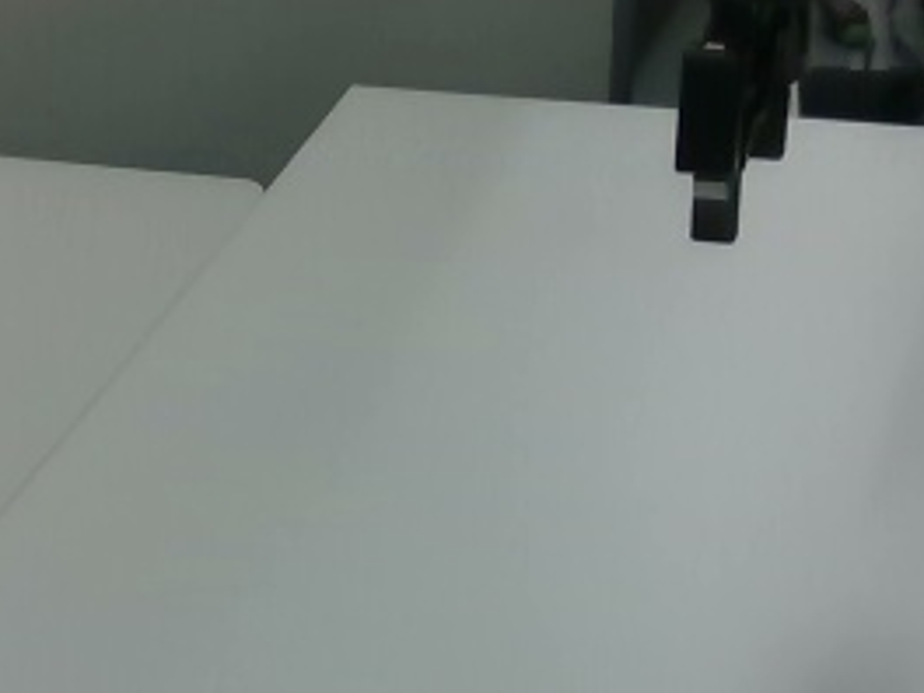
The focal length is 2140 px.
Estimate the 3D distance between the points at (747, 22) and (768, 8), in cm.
2.8
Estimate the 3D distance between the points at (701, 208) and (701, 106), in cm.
5.9
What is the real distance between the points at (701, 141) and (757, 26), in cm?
5.6
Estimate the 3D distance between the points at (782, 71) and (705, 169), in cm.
11.1
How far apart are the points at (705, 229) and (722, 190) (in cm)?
2.2
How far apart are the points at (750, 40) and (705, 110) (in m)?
0.041
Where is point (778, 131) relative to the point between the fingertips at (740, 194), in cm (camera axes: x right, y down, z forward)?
2.4, -3.6, 1.7
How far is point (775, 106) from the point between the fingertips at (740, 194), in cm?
5.1
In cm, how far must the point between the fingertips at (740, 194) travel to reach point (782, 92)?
5.6
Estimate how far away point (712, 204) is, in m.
1.004
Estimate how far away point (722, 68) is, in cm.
94.9
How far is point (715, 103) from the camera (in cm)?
95.8
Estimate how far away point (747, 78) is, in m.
0.986
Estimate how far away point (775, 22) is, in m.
1.001
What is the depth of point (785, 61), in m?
1.037
